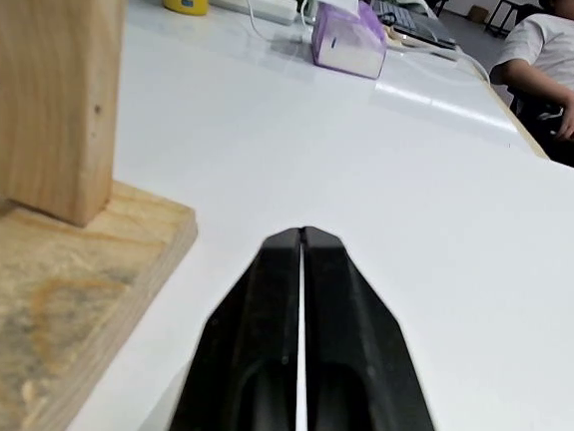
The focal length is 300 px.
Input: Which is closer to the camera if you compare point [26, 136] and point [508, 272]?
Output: point [26, 136]
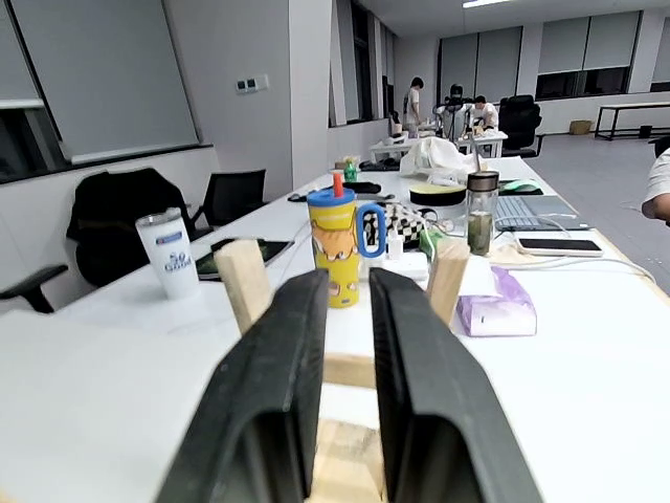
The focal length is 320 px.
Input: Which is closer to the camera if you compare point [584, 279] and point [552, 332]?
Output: point [552, 332]
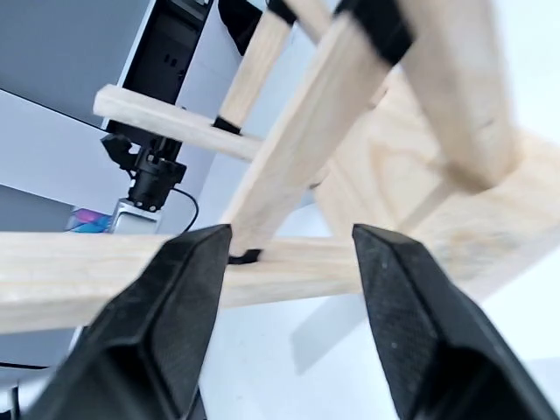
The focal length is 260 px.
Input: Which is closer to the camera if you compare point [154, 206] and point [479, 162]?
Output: point [479, 162]
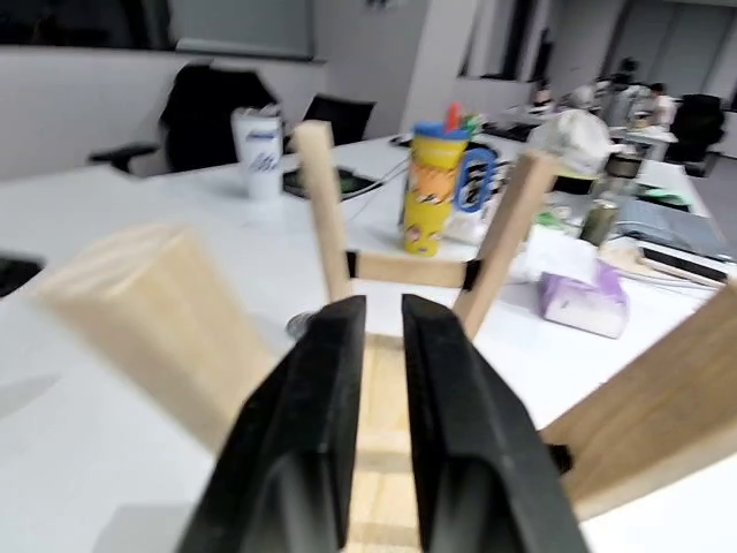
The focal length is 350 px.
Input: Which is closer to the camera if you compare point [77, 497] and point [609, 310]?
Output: point [77, 497]
